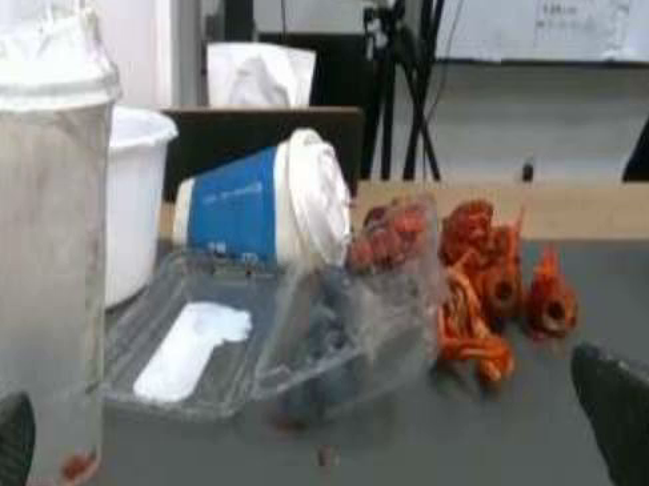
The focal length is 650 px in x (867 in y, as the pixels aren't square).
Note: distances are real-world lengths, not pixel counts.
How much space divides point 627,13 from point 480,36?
586 mm

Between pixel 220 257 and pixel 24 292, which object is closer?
pixel 24 292

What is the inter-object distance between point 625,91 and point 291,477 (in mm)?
3100

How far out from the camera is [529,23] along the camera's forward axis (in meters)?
2.741

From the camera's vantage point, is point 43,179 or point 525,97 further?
point 525,97

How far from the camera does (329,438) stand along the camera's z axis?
31.9 centimetres

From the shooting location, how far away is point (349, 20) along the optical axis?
105.65 inches

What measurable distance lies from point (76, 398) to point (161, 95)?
565 mm

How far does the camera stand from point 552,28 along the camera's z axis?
2.758m

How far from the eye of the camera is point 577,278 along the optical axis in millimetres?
557

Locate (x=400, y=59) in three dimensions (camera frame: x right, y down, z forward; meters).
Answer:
(0.230, -0.430, 2.145)

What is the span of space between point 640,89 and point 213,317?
3020 millimetres

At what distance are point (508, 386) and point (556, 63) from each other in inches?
103.55

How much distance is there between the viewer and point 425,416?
343 mm

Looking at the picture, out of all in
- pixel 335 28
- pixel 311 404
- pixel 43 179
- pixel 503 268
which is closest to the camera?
pixel 43 179

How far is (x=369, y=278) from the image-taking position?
1.616ft

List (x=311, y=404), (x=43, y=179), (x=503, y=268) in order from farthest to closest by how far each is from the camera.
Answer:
(x=503, y=268), (x=311, y=404), (x=43, y=179)

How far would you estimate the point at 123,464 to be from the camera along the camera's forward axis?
291mm

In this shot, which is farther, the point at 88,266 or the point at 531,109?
the point at 531,109

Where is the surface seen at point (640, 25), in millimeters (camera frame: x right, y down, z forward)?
(1239, -636, 2814)

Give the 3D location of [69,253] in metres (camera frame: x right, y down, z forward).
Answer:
(-0.102, 0.003, 0.249)

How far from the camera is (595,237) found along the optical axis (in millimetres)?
667

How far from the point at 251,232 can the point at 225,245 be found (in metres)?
0.024
